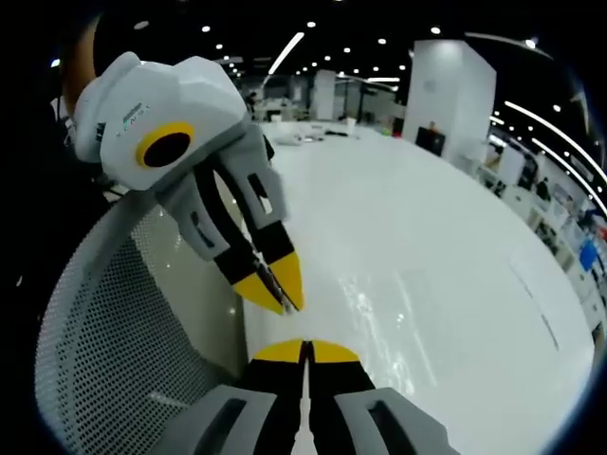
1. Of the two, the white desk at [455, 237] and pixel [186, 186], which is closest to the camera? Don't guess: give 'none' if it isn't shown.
pixel [186, 186]
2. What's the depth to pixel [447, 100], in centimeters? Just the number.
153.9
